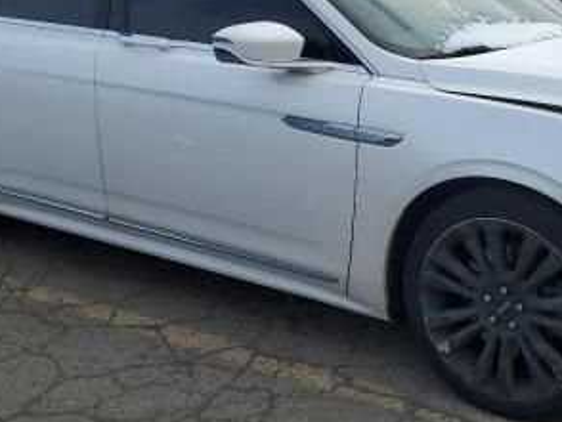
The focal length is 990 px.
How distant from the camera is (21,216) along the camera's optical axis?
4.55 m

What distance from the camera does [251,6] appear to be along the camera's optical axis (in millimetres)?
3611

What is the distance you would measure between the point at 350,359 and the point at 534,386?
79cm

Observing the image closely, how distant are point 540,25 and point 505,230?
1.15 m

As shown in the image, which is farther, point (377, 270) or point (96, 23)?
point (96, 23)

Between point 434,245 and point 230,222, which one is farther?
point 230,222

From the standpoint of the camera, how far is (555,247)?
2.82m

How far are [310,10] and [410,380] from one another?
4.39 ft

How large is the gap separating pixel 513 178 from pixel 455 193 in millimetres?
239

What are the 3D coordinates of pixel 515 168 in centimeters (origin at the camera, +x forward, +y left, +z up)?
(286, -69, 12)

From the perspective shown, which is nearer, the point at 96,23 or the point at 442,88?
the point at 442,88

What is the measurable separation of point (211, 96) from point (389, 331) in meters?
1.14

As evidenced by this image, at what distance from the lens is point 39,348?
12.6 feet

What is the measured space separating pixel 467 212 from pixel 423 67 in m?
0.52

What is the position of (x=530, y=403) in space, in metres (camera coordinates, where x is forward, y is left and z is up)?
(3.01, -0.77, -0.60)

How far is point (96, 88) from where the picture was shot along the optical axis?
399 centimetres

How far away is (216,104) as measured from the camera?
3.58m

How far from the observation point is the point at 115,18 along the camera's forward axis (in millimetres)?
4032

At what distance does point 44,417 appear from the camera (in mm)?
3335

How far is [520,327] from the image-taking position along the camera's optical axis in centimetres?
299

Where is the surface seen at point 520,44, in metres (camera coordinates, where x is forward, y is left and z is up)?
(3.45, -0.86, 0.60)
